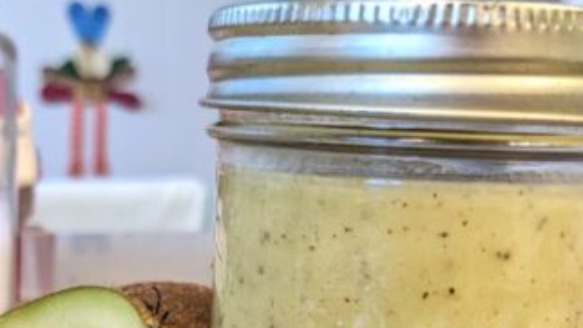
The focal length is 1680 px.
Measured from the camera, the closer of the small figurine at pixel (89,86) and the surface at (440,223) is the surface at (440,223).
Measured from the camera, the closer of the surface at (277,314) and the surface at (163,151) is the surface at (277,314).
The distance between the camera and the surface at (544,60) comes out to 9.2 inches.
